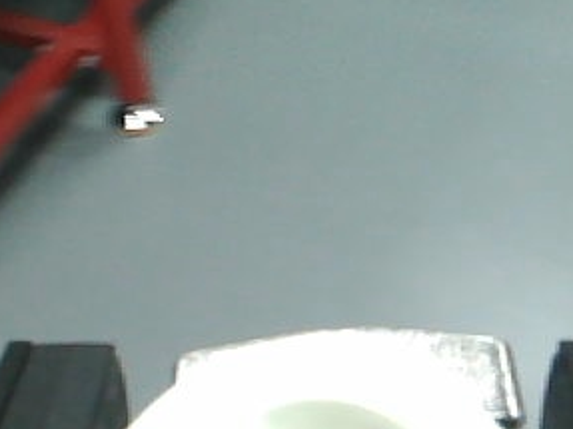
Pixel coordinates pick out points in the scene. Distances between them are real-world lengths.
The point at (36, 302) is how far from the point at (492, 284)?
65 cm.

How much further from the lens than the point at (484, 428) is the point at (200, 264)?
136 cm.

Depth of the point at (478, 238) from the viewer?
147 cm.

Distance to the point at (36, 302) exceeds distance to the point at (434, 396) by how much?
137 cm.

How far is the point at (492, 284) from me, looking through this camera?
143 cm.

Looking at this photo, what's the depth of the point at (542, 132)?
158 cm.

